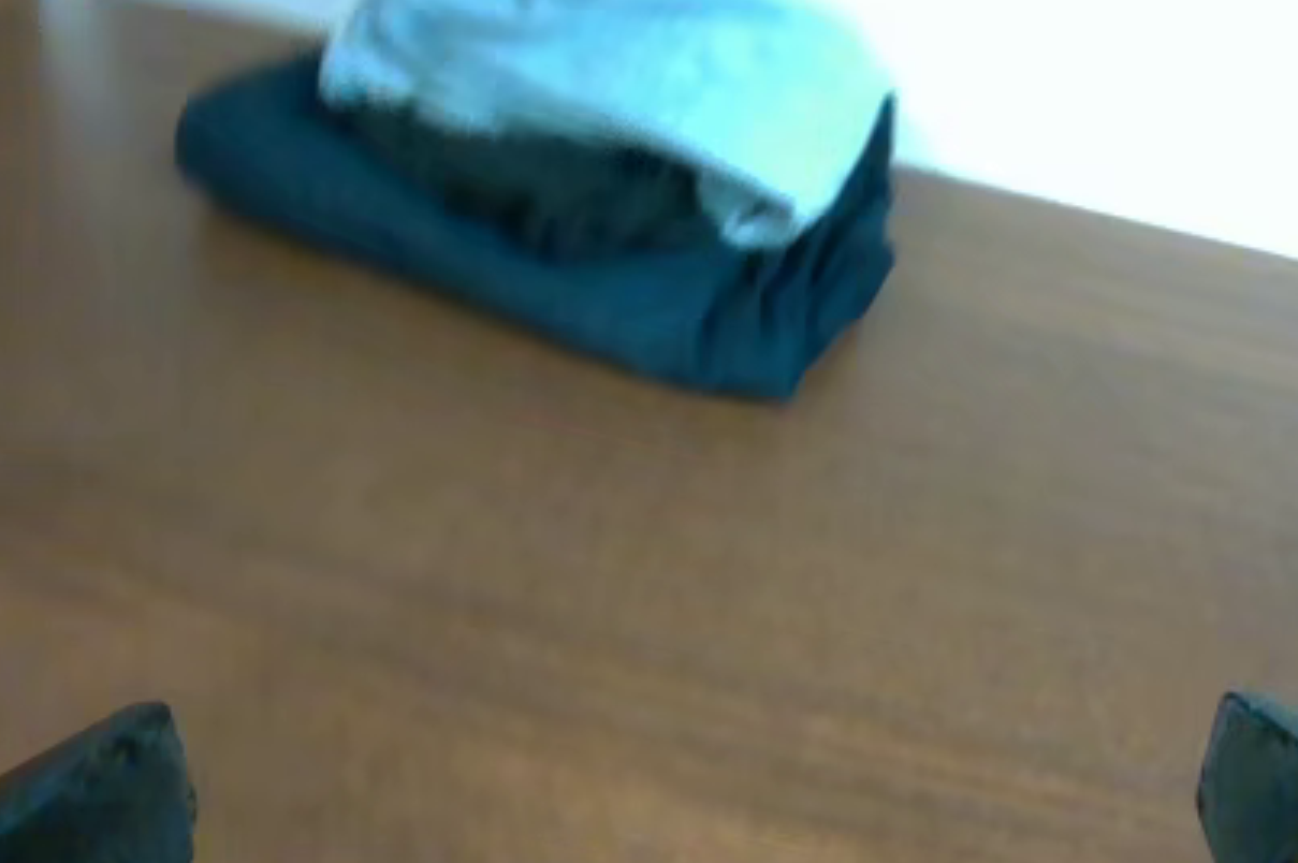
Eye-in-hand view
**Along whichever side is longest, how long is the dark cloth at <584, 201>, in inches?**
Approximately 5.1in

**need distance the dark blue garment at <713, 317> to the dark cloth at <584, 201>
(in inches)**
Approximately 2.6in

